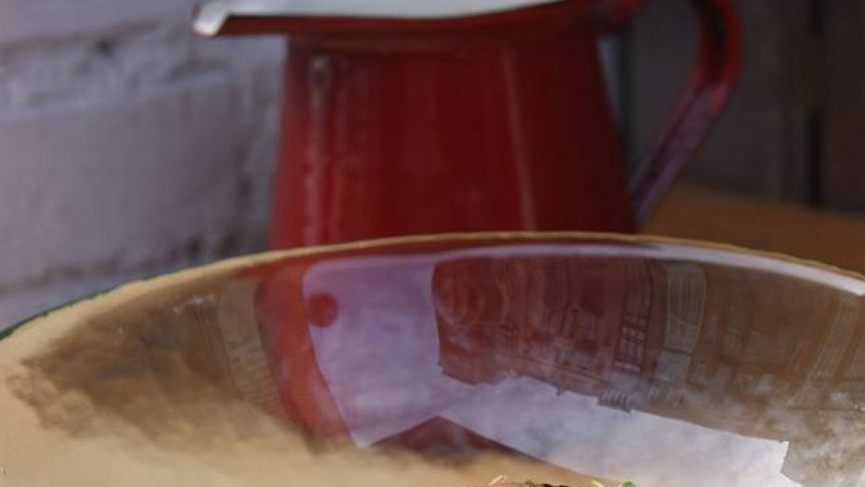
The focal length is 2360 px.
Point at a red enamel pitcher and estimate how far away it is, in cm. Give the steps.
Position in the image: (464, 90)
Edges: (203, 34), (730, 86)
Apparent size = √((730 − 203)² + (86 − 34)²) = 530 px
True size ≈ 16.4 cm
Distance = focal length × true size ÷ apparent size = 2360 × 16.4 ÷ 530 = 73.0 cm
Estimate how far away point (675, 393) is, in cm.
57.3
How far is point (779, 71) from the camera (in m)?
1.055
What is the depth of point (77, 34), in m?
0.835
